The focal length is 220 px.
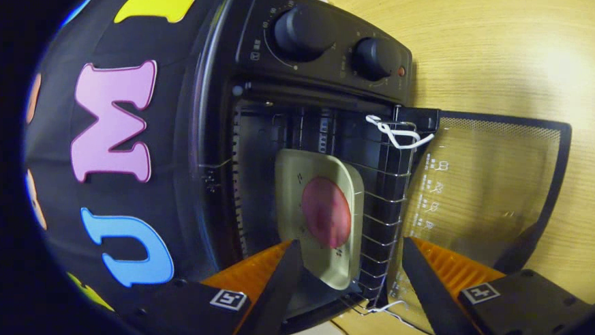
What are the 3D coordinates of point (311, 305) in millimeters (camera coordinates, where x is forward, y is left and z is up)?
(209, -5, -180)

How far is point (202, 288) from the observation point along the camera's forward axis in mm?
81

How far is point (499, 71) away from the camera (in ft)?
0.382

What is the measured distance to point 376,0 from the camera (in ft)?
0.693

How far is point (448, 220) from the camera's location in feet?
0.590

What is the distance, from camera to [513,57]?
0.099 m

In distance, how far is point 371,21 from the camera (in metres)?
0.226

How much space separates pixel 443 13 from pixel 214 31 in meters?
0.230

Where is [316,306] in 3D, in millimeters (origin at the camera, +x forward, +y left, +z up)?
(209, -10, -182)

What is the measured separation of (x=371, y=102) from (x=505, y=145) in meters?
0.127

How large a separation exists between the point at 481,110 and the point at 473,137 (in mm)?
31

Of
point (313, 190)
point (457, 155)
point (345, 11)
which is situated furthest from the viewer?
point (313, 190)

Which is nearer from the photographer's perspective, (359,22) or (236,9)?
(236,9)

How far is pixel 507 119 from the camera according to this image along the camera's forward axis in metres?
0.120

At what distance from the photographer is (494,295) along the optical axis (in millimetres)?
46

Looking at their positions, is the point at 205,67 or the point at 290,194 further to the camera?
the point at 290,194

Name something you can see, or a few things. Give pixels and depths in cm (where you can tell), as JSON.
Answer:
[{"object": "light wood table", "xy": [552, 50]}, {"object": "black toaster oven", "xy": [259, 22], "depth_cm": 10.0}, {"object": "wire rack", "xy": [385, 207]}, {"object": "cream square plate", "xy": [347, 179], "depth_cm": 17.3}, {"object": "white wire clip", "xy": [399, 134]}]

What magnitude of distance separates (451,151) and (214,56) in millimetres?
209
